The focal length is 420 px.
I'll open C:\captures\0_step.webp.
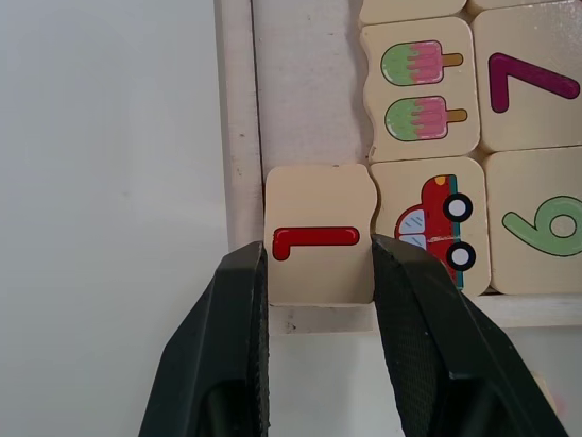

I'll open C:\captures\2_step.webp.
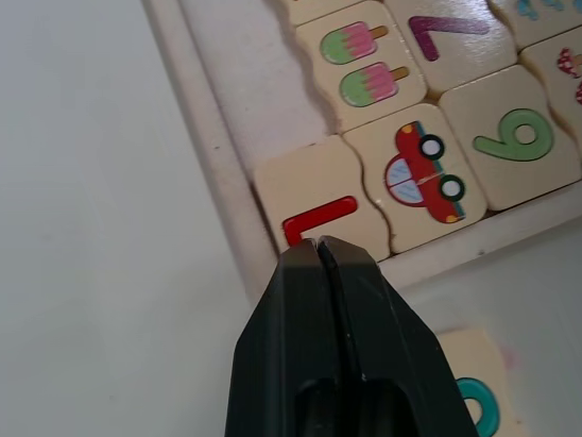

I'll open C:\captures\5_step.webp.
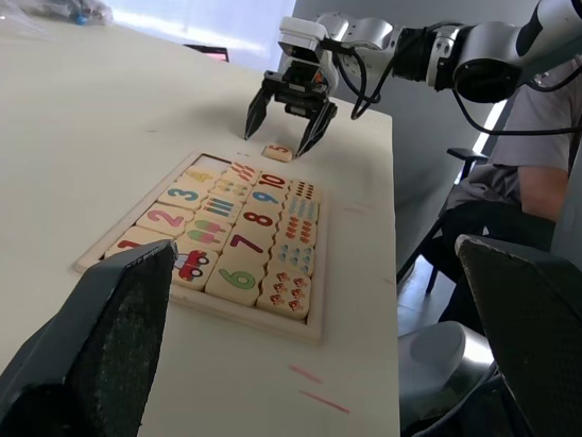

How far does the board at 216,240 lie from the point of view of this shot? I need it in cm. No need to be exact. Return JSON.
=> {"estimate_cm": 26}
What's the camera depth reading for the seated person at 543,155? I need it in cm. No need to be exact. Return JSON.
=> {"estimate_cm": 90}
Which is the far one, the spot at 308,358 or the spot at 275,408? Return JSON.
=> {"estimate": "spot at 308,358"}
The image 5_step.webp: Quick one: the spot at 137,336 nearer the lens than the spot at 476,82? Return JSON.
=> {"estimate": true}
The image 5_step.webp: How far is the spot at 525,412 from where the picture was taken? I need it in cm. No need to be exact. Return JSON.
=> {"estimate_cm": 8}
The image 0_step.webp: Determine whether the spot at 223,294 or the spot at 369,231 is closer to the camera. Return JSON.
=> {"estimate": "spot at 223,294"}
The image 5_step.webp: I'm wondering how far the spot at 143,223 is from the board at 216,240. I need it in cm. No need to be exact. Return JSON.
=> {"estimate_cm": 5}
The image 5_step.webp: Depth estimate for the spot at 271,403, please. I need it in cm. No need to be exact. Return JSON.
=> {"estimate_cm": 18}
